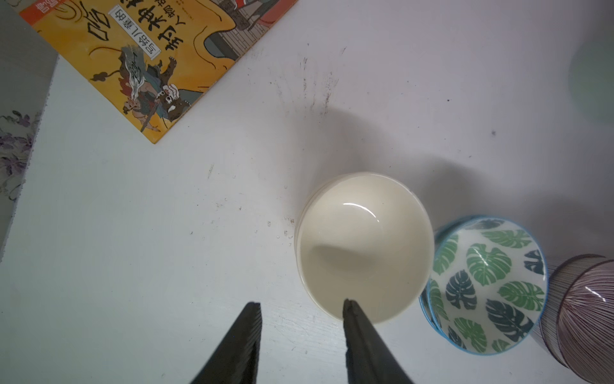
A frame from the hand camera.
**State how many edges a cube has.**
12 edges

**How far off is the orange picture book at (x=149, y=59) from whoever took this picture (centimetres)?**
23.1 cm.

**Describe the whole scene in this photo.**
A pale, slightly marked tabletop is seen from above, with a plain cream bowl near the middle and a leaf-patterned round item and a ribbed, brownish round item to its right. A colorful book with Chinese writing lies at the upper left. Dark gripper fingers reach in from the bottom edge.

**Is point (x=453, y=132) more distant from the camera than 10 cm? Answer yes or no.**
Yes.

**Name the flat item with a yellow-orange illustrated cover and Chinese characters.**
It is a book with an illustrated cover.

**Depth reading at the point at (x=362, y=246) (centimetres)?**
22.1 cm.

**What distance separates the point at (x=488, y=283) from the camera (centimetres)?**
23.8 cm.

